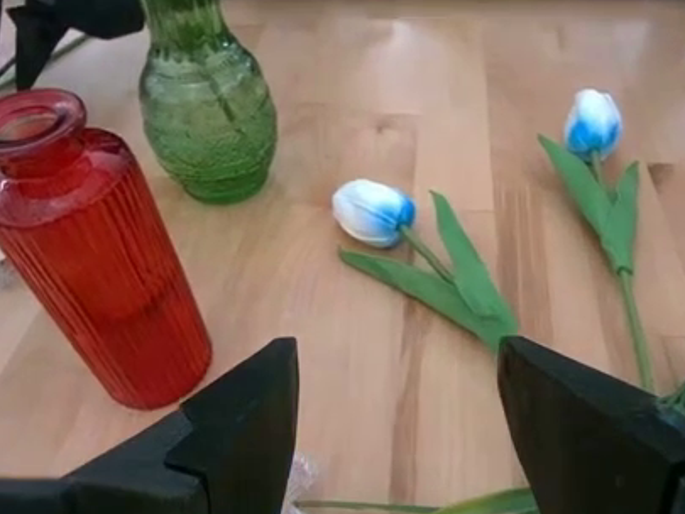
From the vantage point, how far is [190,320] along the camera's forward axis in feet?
0.766

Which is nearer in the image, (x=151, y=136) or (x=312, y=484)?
(x=312, y=484)

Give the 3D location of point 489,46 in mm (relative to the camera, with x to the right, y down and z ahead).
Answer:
(121, -173, 454)

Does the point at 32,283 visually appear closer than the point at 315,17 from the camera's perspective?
Yes

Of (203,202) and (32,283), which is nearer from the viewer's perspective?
(32,283)

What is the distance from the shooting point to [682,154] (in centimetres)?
34.6

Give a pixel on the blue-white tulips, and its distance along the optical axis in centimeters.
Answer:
[372, 213], 29.1 centimeters

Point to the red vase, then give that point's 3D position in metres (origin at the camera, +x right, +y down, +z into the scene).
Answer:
[92, 254], at (-0.081, -0.001, 0.178)

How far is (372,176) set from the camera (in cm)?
34.6

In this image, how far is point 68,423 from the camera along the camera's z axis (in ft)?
0.789

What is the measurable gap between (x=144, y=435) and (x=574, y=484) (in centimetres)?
5.9

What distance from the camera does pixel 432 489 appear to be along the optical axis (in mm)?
212

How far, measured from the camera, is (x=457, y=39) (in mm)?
464

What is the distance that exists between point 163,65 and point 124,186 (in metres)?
0.124

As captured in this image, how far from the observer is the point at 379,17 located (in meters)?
0.503

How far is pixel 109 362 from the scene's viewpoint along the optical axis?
0.708ft

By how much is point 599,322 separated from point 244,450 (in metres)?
0.235

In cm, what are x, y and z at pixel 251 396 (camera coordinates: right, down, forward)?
(-1.3, 2.0, 7.8)

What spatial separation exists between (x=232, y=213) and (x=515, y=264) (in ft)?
0.540

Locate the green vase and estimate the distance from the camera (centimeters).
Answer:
(203, 102), 28.0 centimeters
